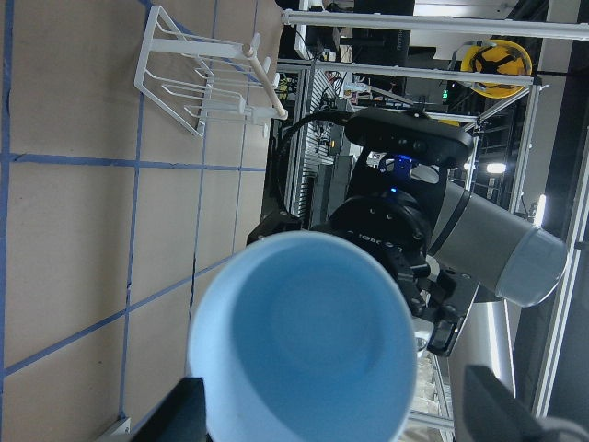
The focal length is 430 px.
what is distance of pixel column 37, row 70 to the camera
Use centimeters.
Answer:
46.0 centimeters
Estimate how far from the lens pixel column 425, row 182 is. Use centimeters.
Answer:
28.9 centimeters
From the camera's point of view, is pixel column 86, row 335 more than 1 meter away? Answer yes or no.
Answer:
no
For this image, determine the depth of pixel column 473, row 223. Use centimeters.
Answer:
37.6 centimeters
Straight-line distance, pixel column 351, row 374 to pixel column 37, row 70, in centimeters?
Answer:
47.8 centimeters
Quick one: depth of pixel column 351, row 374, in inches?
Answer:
6.5 inches
